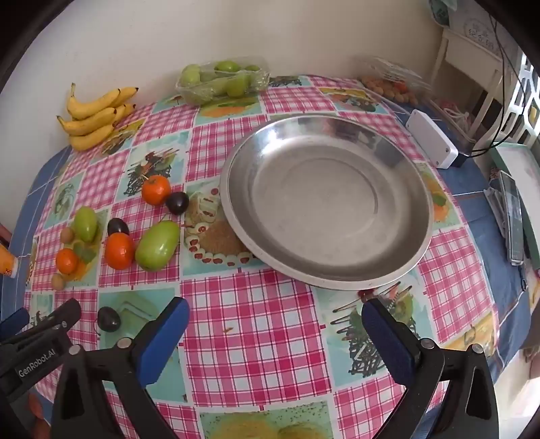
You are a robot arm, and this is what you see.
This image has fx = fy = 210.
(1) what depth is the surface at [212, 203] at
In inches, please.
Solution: 8.8 in
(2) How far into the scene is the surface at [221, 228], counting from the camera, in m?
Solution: 0.211 m
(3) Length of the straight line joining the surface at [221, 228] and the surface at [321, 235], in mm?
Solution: 103 mm
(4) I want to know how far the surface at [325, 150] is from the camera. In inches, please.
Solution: 10.1 in
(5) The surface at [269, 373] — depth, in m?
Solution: 0.148 m
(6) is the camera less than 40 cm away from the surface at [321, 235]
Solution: Yes
